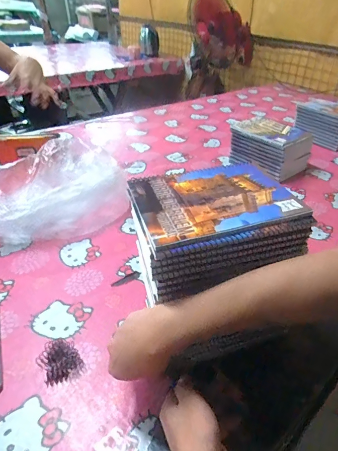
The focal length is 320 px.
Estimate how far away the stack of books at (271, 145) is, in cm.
97.5
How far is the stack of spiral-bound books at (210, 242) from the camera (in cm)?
41.7
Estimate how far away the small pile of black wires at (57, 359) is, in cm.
45.1
